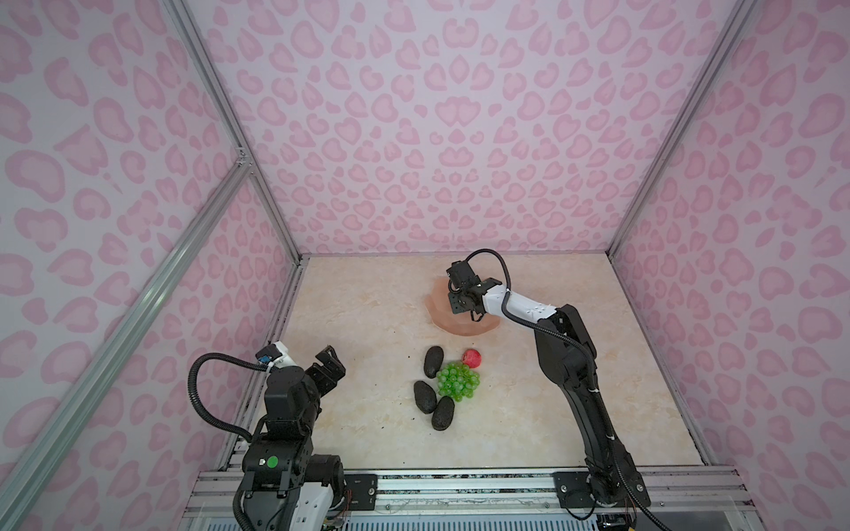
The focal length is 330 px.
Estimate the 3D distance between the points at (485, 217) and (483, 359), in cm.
48.9
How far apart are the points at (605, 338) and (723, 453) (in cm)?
36.7
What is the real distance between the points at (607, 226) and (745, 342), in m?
0.55
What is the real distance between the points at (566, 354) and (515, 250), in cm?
71.3
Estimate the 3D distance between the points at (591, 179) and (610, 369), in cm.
57.9
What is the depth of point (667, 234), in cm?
99.1
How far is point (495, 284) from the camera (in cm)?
78.3
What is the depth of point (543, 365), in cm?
64.1
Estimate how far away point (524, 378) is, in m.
0.93
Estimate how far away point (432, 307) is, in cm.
104.6
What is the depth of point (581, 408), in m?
0.63
